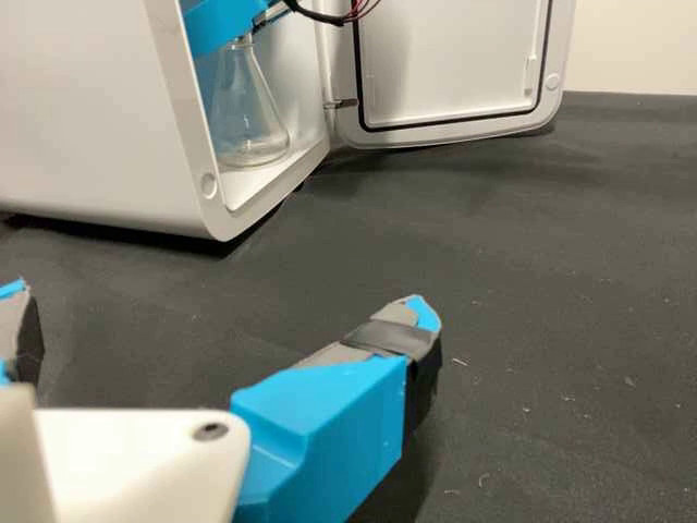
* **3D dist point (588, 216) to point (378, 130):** 24.4 cm
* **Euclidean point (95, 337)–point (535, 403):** 25.4 cm
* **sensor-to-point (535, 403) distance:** 23.4 cm
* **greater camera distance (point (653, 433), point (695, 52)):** point (695, 52)
